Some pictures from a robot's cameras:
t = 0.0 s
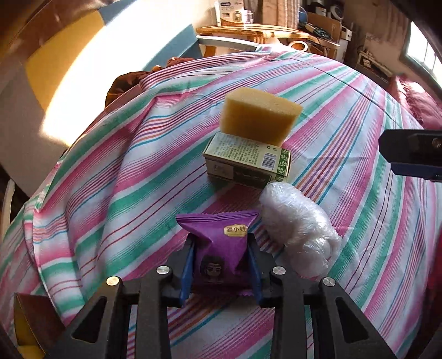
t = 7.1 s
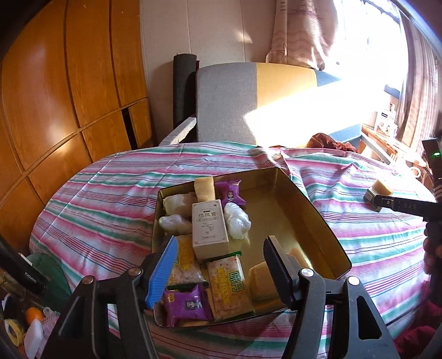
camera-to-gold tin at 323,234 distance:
9.7 in
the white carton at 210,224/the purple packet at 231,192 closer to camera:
the white carton
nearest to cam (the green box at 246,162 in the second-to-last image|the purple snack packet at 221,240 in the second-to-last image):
the purple snack packet
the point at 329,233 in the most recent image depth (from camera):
9.0 in
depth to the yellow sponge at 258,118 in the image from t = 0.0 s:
5.4 in
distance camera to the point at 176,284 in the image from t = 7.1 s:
8.5 in
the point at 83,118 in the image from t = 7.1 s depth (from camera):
24.2 in
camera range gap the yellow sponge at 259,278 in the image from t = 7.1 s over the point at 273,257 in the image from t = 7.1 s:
3.5 in
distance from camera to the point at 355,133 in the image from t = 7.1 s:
32.0 in
